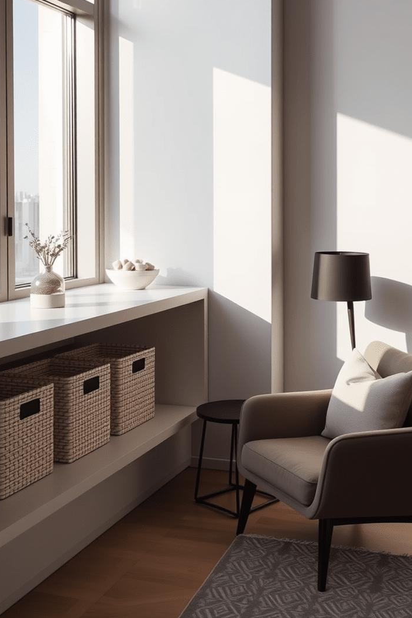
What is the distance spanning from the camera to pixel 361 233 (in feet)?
12.2

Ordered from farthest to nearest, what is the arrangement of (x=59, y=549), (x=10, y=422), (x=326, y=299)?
(x=326, y=299) > (x=59, y=549) > (x=10, y=422)

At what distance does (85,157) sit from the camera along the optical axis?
387 centimetres

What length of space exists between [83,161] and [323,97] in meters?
1.25

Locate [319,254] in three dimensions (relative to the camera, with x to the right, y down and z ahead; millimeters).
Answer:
(522, -249, 3519)

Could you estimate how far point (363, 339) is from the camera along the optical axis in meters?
3.78

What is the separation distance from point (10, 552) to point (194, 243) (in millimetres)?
1732

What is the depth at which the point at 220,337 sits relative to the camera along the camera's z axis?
3783mm

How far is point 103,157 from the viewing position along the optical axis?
3.91 m

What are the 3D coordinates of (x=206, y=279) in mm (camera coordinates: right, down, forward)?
(2, -146, 3775)

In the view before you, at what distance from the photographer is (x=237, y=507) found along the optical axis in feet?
10.9

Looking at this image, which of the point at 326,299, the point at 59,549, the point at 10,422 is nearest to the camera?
the point at 10,422

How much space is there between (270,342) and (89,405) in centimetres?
106

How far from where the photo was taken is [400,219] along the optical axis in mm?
3654

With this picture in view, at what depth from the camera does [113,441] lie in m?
3.14

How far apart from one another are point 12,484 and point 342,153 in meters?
2.22

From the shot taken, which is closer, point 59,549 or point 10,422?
point 10,422

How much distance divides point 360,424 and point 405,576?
1.79 ft

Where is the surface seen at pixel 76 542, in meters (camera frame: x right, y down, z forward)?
(-0.49, 0.89, 3.00)

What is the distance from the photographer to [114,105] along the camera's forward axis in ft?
12.7

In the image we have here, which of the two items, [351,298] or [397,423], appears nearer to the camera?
[397,423]

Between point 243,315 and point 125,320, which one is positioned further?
point 243,315

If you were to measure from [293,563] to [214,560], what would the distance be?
0.29m
